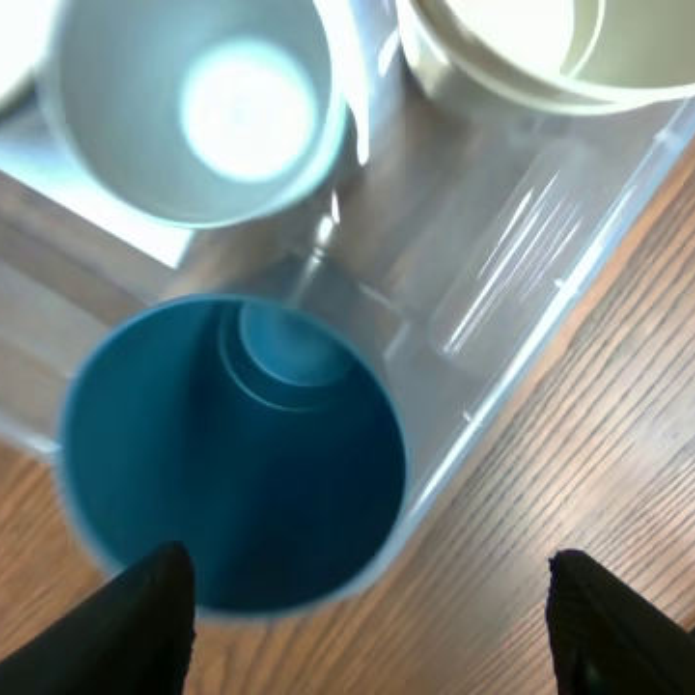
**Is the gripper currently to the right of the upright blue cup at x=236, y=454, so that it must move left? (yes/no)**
yes

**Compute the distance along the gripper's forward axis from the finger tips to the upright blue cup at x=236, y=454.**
That'd be 140 mm.

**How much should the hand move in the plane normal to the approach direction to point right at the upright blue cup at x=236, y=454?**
The gripper should go 57 mm to the left and 79 mm down.

